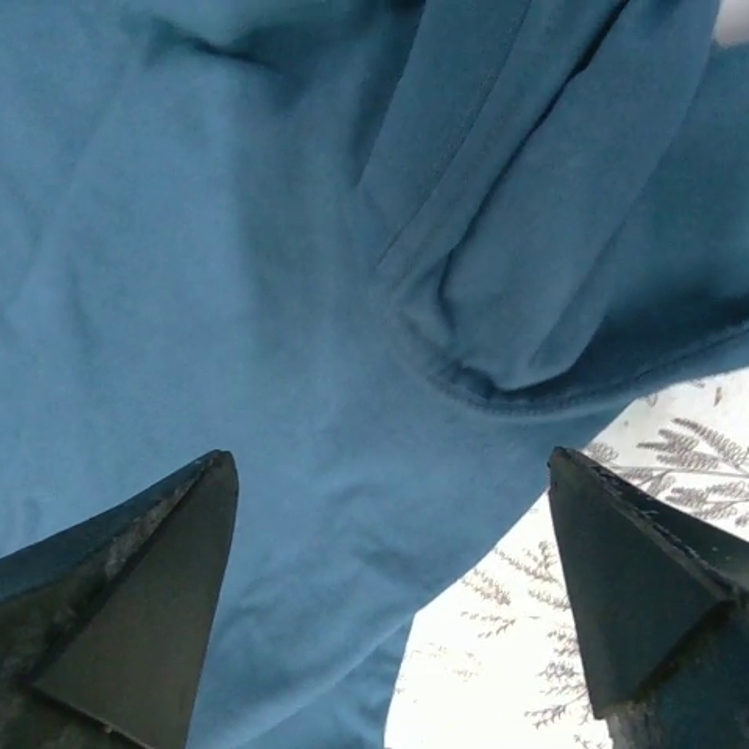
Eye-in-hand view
### Quick one: lateral offset from the jaws to the cloth near 294,233? I need it in millimetres.
Just about 30 millimeters left.

### Tell me how much farther the gripper must advance to line up with the cloth near 294,233. I need it in millimetres.
The cloth near 294,233: 86 millimeters.

